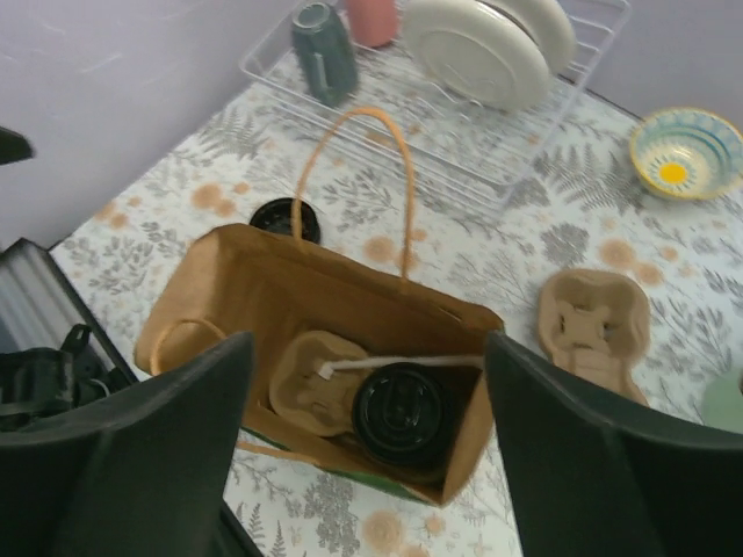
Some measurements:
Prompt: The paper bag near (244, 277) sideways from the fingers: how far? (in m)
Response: left 0.100 meters

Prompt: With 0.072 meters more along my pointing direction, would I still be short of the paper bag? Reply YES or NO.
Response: YES

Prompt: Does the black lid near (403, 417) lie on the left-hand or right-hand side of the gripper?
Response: right

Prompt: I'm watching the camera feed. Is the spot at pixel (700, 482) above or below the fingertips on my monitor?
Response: below

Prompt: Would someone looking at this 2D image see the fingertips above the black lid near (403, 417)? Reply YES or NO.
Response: YES

